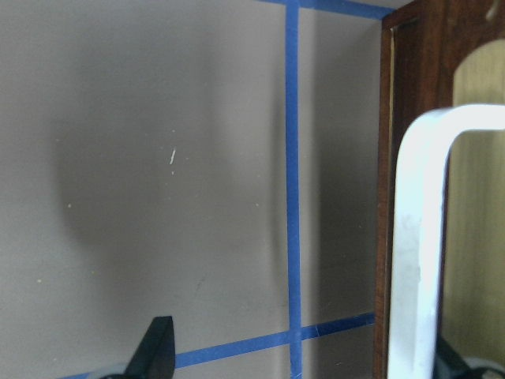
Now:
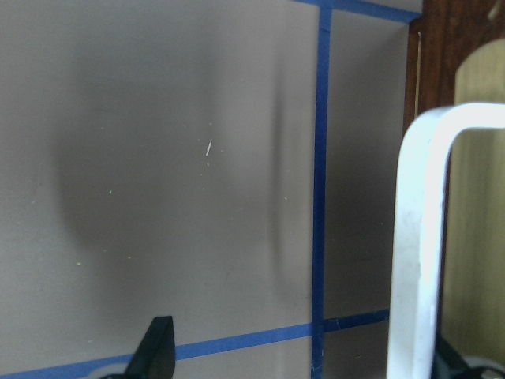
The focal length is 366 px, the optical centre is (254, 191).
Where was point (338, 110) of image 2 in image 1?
[309, 111]
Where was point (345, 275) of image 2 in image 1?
[323, 281]
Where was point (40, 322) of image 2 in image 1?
[1, 341]
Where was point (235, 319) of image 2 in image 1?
[208, 330]
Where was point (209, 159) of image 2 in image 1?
[174, 166]
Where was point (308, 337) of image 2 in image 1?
[286, 345]
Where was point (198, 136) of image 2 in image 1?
[161, 144]
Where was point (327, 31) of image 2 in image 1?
[295, 31]
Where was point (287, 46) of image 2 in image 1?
[253, 47]
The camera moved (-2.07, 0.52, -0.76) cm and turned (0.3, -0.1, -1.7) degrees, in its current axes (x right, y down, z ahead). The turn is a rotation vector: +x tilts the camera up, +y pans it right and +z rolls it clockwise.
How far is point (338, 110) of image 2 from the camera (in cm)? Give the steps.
Match in image 1: (309, 111)
Lens distortion: small
With the camera's turn undone = (309, 111) rotated by (-0.3, 0.1, 1.7) degrees = (312, 115)
Parallax in x = 312 - 338 = -26 px
Pixels from centre = 312 - 254 = 58 px
Depth = (focal length * move right - pixels from centre * move ahead) / parallax = (366 * (-2.07) - 58 * (-0.76)) / (-26) = (-757.62 - (-44.08)) / (-26) = -713.54 / (-26) = 27.4 cm
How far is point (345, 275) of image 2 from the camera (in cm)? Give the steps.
Match in image 1: (323, 281)
Lens distortion: small
With the camera's turn undone = (323, 281) rotated by (-0.3, 0.1, 1.7) degrees = (321, 285)
Parallax in x = 321 - 345 = -24 px
Pixels from centre = 321 - 254 = 67 px
Depth = (focal length * move right - pixels from centre * move ahead) / parallax = (366 * (-2.07) - 67 * (-0.76)) / (-24) = (-757.62 - (-50.92)) / (-24) = -706.7 / (-24) = 29.4 cm
